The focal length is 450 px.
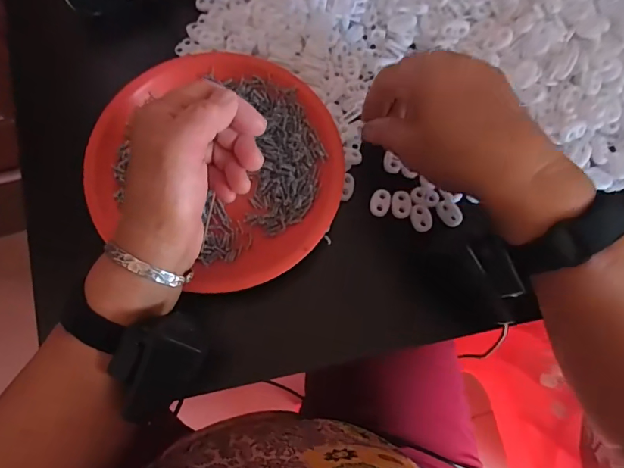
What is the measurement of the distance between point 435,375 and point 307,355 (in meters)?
0.132

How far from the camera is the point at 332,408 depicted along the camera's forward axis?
45.6 cm

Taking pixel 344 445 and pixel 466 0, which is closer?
pixel 344 445

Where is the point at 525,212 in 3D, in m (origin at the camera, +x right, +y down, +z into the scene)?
(0.121, -0.011, 0.287)

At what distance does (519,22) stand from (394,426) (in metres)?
0.363

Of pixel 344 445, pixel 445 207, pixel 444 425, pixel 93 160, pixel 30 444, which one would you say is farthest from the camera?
pixel 444 425

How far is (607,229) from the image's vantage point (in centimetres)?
28.1

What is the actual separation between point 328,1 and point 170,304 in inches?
11.44

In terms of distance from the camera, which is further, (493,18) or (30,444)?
(493,18)

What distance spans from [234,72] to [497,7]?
0.719 ft

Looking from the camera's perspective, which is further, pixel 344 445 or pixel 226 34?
pixel 226 34

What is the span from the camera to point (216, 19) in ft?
1.334

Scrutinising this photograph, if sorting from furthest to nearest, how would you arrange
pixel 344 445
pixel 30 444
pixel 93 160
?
pixel 93 160
pixel 344 445
pixel 30 444

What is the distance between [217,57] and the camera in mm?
377

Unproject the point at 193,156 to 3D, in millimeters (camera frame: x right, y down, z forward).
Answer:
(-65, -41, 241)

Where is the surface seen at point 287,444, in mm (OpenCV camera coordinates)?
(-19, 156, 319)

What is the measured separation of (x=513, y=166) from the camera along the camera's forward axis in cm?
28.6

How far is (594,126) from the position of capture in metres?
0.400

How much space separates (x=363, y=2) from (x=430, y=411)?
36.9 cm

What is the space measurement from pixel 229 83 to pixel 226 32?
0.053 metres

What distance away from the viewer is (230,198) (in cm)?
30.5

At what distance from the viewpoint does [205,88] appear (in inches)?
10.61

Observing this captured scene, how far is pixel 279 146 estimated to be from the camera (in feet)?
1.225
